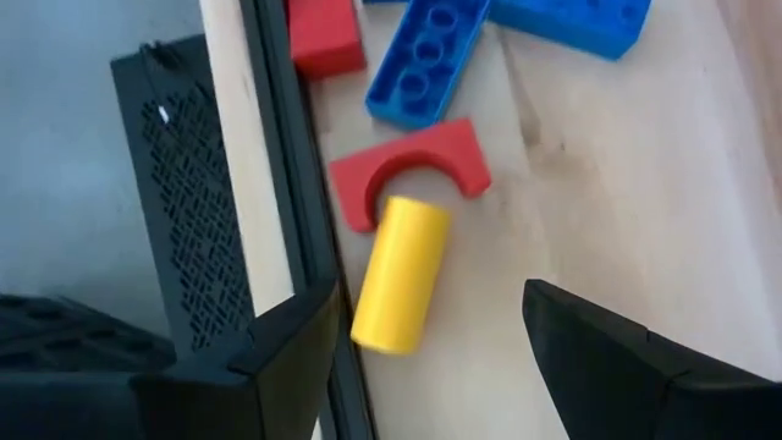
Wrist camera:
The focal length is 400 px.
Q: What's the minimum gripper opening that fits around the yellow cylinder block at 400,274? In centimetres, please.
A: Something like 2.9 cm.
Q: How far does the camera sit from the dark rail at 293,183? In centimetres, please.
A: 17.4 cm from the camera.
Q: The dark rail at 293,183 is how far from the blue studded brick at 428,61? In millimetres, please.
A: approx 79 mm
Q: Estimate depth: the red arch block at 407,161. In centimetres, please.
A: Maybe 16.6 cm.
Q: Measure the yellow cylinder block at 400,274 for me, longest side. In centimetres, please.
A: Roughly 6.1 cm.
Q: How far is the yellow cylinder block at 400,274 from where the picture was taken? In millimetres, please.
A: Roughly 156 mm.
